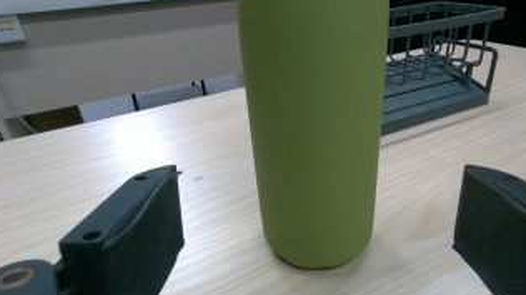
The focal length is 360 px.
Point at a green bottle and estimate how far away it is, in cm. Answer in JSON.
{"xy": [312, 0], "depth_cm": 14.3}
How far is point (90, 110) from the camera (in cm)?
217.3
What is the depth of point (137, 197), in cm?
8.0
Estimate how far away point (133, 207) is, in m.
0.076
